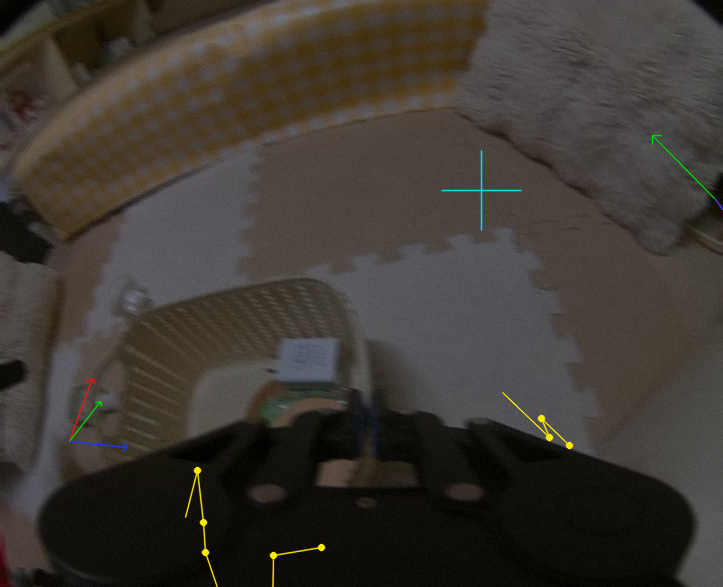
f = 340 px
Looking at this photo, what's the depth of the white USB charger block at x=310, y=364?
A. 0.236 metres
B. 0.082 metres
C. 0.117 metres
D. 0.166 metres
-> A. 0.236 metres
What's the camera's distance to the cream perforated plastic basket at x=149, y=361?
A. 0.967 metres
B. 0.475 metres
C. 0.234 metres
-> C. 0.234 metres
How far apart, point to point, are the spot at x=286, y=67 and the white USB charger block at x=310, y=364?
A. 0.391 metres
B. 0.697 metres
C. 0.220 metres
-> A. 0.391 metres
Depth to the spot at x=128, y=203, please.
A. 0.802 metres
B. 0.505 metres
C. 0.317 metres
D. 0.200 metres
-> B. 0.505 metres
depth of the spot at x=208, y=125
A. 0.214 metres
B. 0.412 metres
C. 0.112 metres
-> B. 0.412 metres
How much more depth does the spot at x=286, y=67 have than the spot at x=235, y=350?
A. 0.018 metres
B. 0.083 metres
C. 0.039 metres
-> B. 0.083 metres
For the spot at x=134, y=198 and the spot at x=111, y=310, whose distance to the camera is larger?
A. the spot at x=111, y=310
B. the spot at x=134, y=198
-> B. the spot at x=134, y=198
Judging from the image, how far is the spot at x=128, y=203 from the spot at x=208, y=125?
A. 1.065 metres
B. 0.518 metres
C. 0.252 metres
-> C. 0.252 metres
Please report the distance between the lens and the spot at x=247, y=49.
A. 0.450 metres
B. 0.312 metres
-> B. 0.312 metres
